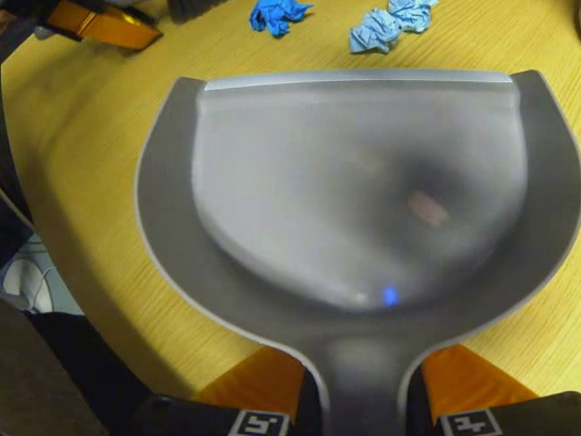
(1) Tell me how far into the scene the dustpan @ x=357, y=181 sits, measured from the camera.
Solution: 0.171 metres
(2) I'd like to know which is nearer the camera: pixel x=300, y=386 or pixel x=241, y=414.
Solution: pixel x=241, y=414
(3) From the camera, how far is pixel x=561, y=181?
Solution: 0.124 metres
